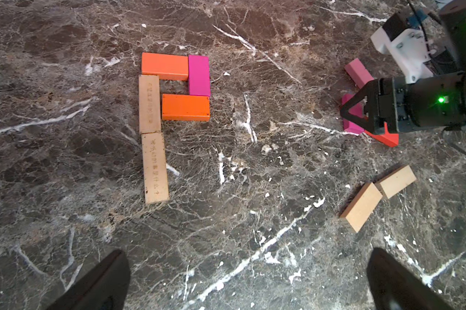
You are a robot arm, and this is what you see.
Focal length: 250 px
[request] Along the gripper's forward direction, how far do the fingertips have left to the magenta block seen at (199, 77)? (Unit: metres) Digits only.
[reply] 0.267
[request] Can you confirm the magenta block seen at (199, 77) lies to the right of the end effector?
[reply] No.
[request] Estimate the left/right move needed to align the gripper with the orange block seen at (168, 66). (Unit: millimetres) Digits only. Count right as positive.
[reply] -104
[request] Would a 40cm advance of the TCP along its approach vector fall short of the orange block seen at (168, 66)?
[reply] No.
